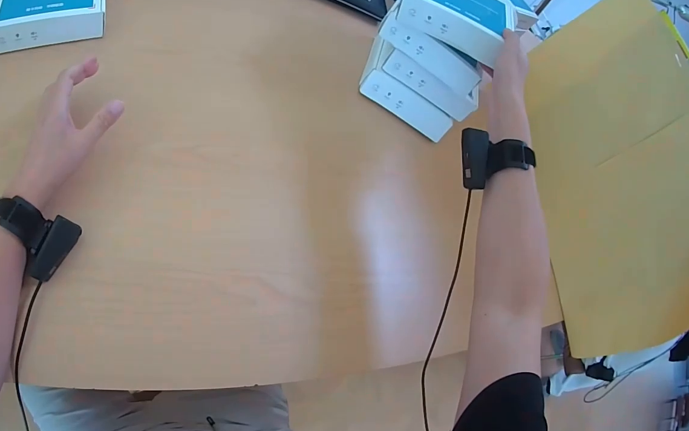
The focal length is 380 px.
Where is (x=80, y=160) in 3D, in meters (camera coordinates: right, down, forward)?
(-0.264, -0.061, 0.309)

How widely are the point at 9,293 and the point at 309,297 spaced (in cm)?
34.3

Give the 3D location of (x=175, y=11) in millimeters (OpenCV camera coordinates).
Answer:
(-259, -348, 513)

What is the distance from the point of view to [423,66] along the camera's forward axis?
0.57 m

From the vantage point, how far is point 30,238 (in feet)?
0.88

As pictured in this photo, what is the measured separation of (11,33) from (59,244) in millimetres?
324

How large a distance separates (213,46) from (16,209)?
394 mm

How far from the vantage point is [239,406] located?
22.02 inches

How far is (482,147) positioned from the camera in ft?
1.42

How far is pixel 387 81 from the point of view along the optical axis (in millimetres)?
610

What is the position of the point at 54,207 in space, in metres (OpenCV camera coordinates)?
(-0.304, -0.012, 0.311)

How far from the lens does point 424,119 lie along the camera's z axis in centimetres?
64.9

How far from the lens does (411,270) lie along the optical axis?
0.63 meters

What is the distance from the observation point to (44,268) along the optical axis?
0.28 meters

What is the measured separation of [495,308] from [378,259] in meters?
0.24

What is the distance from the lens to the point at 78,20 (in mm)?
360
